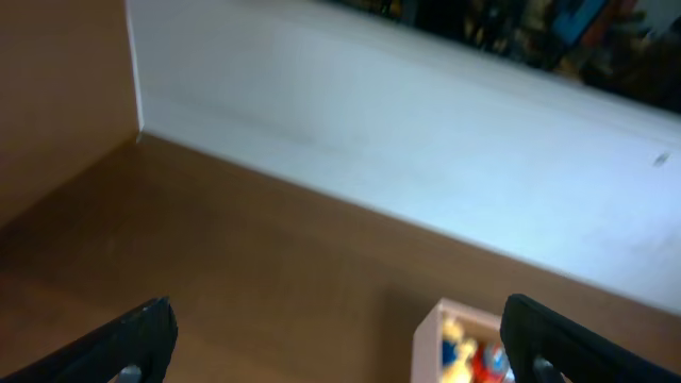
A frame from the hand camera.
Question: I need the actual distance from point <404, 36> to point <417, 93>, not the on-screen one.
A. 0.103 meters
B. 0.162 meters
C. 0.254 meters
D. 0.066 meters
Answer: A

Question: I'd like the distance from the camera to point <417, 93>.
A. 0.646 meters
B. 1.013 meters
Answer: A

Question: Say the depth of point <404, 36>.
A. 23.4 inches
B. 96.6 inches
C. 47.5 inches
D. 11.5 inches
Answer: A

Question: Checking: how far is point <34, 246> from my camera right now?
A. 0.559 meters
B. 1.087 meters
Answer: A

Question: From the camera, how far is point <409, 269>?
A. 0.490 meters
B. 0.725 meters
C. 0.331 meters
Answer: B

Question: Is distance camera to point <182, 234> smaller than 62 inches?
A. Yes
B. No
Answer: A

